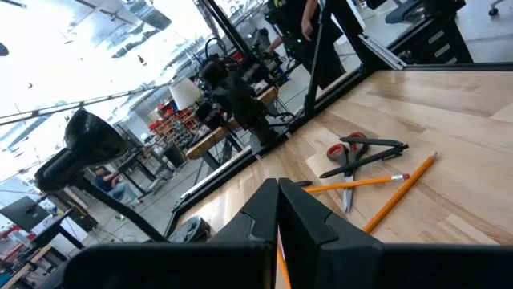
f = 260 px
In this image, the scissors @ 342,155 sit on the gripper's right.
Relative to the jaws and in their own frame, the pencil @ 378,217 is 13.6cm to the right, 13.3cm down and 17.1cm forward.
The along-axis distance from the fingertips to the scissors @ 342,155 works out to 34.3cm.
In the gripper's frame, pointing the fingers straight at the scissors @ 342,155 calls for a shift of 14.2cm to the right and 12.1cm down.
